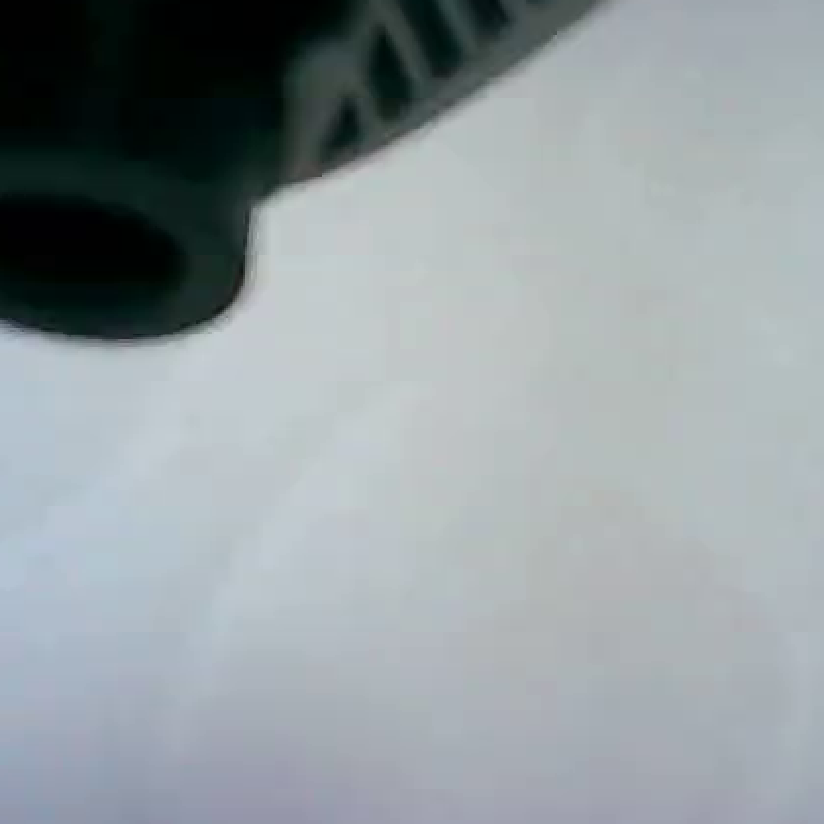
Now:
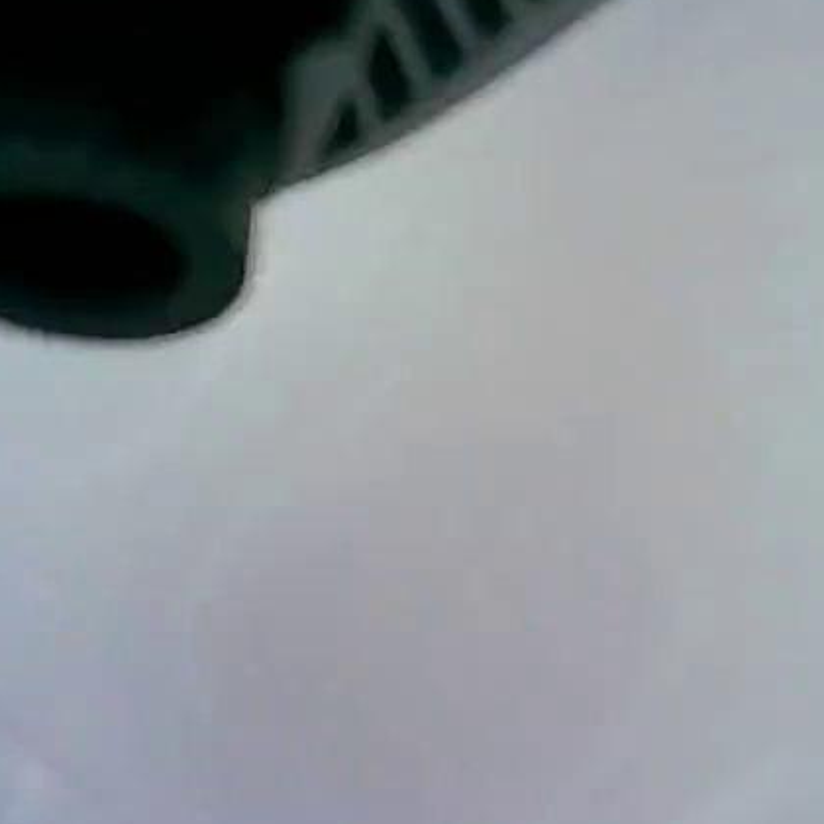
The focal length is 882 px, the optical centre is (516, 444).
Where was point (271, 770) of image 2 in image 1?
[264, 781]
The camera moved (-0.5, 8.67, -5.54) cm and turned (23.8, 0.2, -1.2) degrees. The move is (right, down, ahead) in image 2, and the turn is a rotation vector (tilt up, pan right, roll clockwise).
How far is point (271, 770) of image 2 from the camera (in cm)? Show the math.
Match in image 1: (264, 781)
Lens distortion: small
Corrected for the turn = (264, 781) rotated by (-23.8, -0.2, 1.2) degrees = (167, 1310)
Parallax in y = 1310 - 770 = 540 px
Pixels from centre = 1310 - 444 = 866 px
Depth = (focal length × move down - pixels from centre × move ahead) / parallax = (882 × 8.67 - 866 × (-5.54)) / 540 = (7646.94 - (-4797.64)) / 540 = 12444.58 / 540 = 23.0 cm
